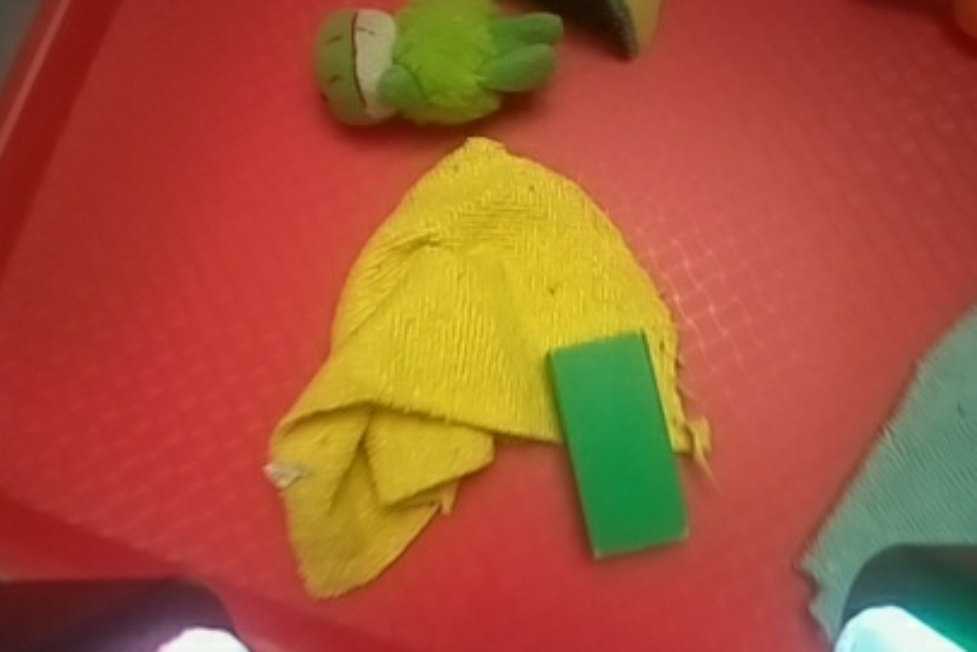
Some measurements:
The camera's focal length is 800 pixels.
**Question:** Test: the green block near <617, 441> width greater than 50 millimetres? Answer yes or no.
**Answer:** No.

**Question:** Checking: how far is the green block near <617, 441> from my camera right now? Answer in a sentence.
**Answer:** From where the picture was taken, the green block near <617, 441> is about 227 millimetres away.

**Question:** Give me a length estimate for the green block near <617, 441>. Answer in a sentence.
**Answer:** In the real world, the longest dimension of the green block near <617, 441> is about 60 millimetres.

